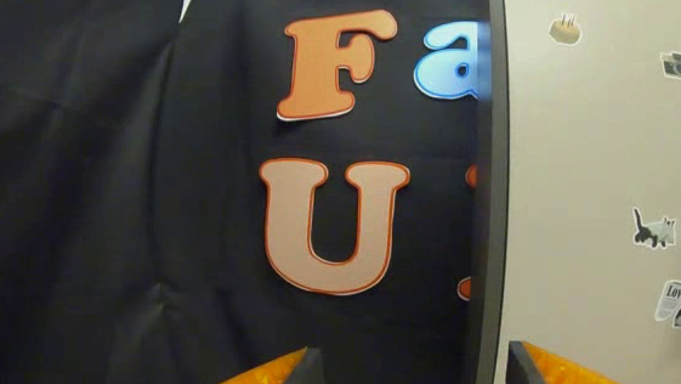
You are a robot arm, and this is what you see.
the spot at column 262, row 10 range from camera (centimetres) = 93.8
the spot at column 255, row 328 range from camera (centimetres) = 85.8
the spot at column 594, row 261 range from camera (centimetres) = 30.3
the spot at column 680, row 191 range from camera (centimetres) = 27.7
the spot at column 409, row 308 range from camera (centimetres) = 76.9
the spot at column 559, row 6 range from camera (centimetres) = 34.1
